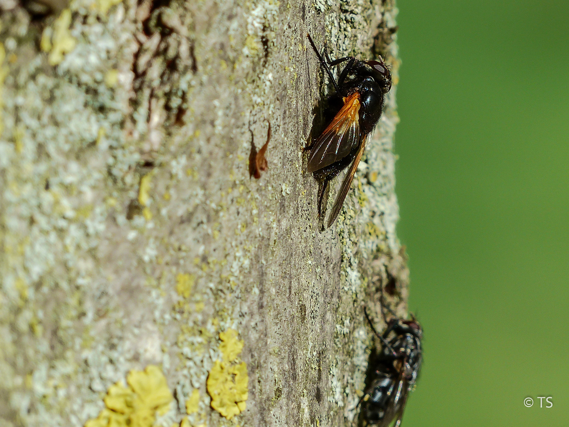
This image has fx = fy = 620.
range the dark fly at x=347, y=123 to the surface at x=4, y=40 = 0.029 m
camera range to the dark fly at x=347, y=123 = 0.054 m
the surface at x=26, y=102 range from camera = 0.036 m
